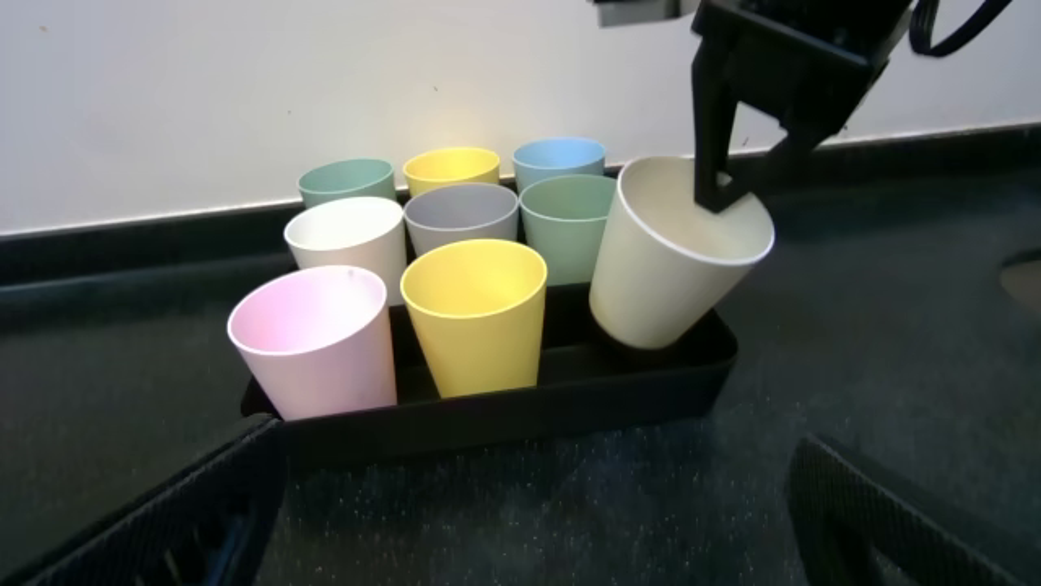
The yellow cup near (475, 282) reaches the white cup near (370, 244) after moving, by the camera's directions, 67 millimetres to the left, 24 millimetres up and 18 millimetres forward.
The black tray near (612, 384), when compared with the white cup near (370, 244) in the photo, sits on the right.
The vertical direction in the picture that takes the yellow cup near (475, 282) to the black tray near (612, 384) is down.
